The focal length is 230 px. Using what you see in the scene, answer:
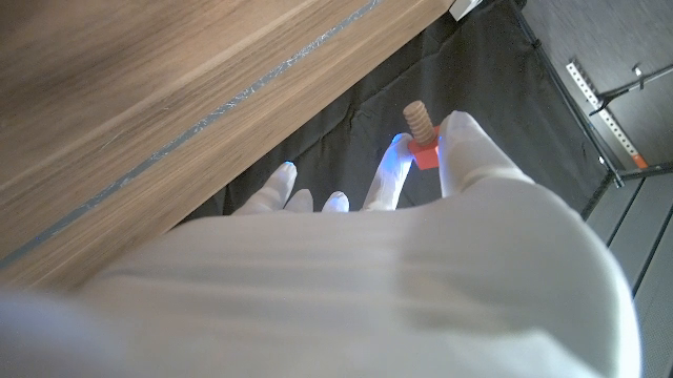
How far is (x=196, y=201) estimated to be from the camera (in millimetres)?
488

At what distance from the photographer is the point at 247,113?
14.64 inches

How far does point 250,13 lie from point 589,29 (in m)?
2.20

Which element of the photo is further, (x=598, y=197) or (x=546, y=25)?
(x=546, y=25)

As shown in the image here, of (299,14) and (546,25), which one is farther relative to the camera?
(546,25)

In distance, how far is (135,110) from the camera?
0.22 metres

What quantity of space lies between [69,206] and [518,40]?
1.24m

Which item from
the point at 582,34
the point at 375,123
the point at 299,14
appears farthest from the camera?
the point at 582,34

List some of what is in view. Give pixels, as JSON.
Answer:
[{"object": "screw", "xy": [420, 135]}]

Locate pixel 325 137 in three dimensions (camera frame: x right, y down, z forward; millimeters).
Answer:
(-41, -147, 622)

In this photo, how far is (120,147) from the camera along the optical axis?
0.24 m

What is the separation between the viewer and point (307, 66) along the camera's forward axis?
393 mm

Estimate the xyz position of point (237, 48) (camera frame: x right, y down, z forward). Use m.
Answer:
(-0.113, -0.149, 0.255)

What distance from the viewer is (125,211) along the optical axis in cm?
33.7

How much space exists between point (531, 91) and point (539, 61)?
0.450 feet

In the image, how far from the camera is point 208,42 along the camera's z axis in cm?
22.4

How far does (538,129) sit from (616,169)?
1.264 ft

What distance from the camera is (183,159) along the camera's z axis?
13.37 inches
